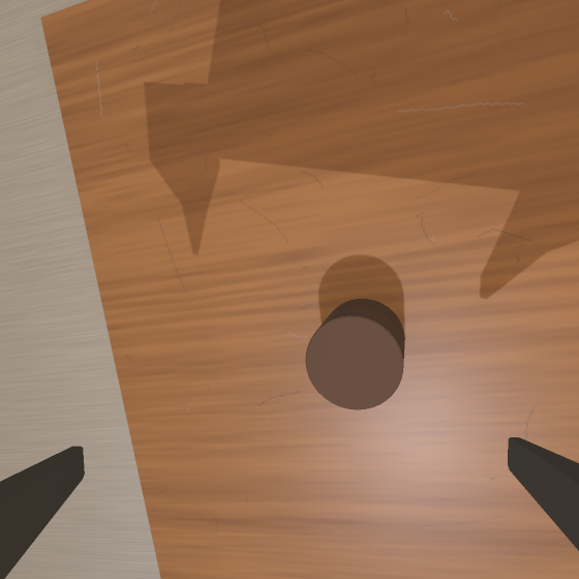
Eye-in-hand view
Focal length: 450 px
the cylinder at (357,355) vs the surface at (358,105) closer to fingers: cylinder at (357,355)
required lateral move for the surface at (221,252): left
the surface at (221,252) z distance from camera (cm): 19.4
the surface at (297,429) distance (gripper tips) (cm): 8.5
